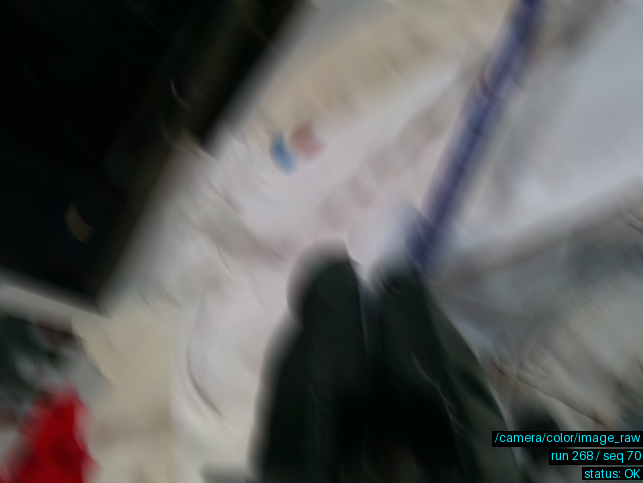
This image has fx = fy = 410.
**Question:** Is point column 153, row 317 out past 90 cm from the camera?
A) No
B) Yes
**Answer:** A

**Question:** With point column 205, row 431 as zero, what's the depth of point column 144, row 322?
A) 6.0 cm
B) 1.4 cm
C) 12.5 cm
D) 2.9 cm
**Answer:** C

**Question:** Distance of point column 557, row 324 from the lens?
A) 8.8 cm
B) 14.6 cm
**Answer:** B

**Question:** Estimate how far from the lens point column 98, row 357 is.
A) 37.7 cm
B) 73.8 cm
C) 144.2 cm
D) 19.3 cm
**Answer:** A

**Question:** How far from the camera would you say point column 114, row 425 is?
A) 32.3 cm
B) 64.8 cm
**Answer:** A

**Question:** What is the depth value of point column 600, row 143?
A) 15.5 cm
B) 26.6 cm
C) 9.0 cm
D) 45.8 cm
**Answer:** A

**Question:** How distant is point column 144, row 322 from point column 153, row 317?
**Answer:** 0.9 cm

